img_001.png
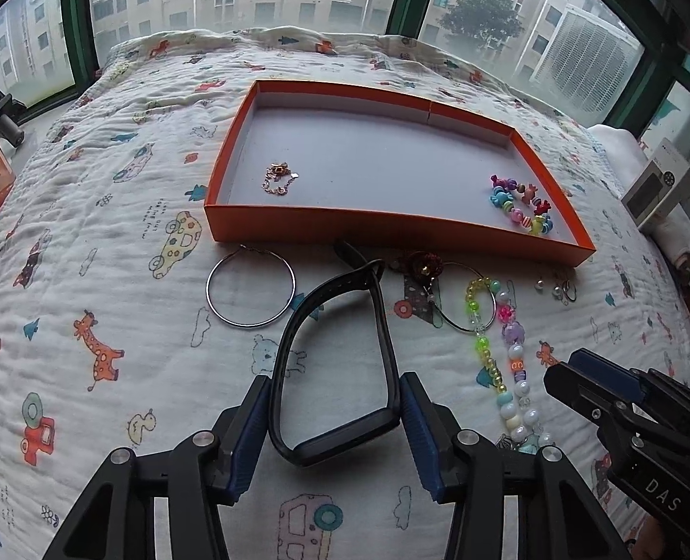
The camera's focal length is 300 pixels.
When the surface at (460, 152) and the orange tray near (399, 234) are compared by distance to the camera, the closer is the orange tray near (399, 234).
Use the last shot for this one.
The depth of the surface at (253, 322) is 14.4 cm.
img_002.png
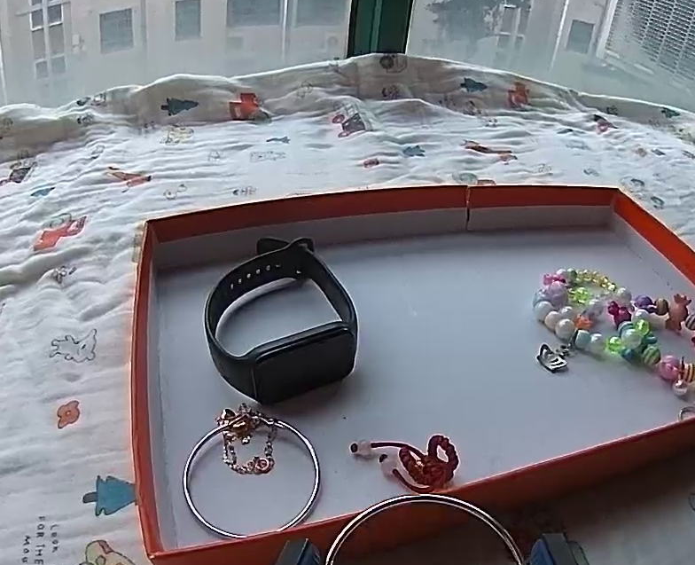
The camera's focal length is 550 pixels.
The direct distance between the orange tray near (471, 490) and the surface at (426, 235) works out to 19.5 cm.
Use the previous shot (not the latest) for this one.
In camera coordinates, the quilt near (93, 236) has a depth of 15.4 cm.
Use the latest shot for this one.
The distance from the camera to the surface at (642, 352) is 23.5 cm.
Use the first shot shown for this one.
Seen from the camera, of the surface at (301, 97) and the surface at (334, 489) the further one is the surface at (301, 97).
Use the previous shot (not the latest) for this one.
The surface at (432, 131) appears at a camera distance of 28.4 cm.
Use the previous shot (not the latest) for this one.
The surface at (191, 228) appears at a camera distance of 16.9 cm.
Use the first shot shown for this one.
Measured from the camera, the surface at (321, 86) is 25.3 cm away.
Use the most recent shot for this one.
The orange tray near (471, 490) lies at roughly 14.8 cm from the camera.
